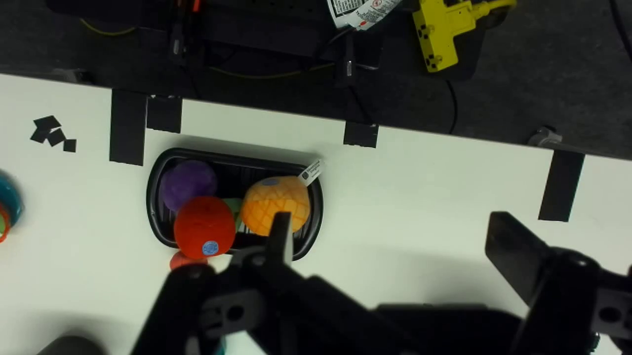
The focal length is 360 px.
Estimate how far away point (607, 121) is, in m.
1.353
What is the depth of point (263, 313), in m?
0.117
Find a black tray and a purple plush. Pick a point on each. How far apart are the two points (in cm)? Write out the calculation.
Black tray: at (240, 170), depth ≈ 53.4 cm
Purple plush: at (189, 181), depth ≈ 49.0 cm
Difference across the image ≈ 6.1 cm
Depth difference = 53.4 - 49.0 = 4.4 cm
Straight-line distance = √(difference across the image² + depth difference²) = √(6.1² + 4.4²) = 7.5 cm
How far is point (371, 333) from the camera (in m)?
0.077
